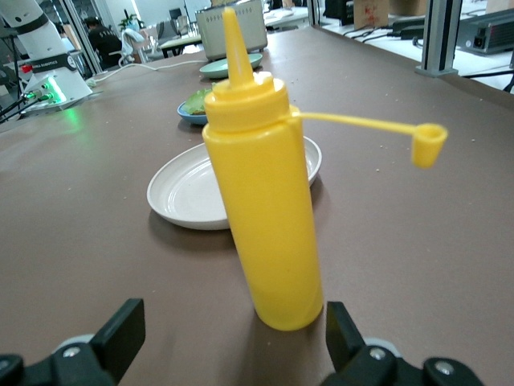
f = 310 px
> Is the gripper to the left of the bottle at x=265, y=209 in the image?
yes
